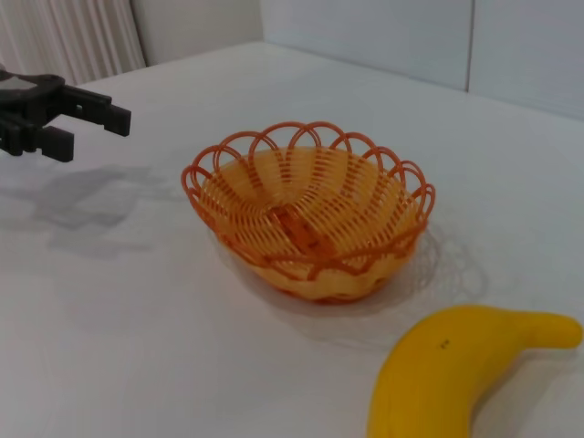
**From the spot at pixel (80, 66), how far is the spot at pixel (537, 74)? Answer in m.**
~1.493 m

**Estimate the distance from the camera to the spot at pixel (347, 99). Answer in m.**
~0.567 m

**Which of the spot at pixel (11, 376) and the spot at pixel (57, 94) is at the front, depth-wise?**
the spot at pixel (11, 376)

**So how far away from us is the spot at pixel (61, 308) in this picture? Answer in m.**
~0.308 m

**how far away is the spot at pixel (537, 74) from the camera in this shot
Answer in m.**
~0.469 m

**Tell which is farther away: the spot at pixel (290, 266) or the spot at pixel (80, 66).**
the spot at pixel (80, 66)

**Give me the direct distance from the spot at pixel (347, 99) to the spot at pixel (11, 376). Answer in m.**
~0.406 m

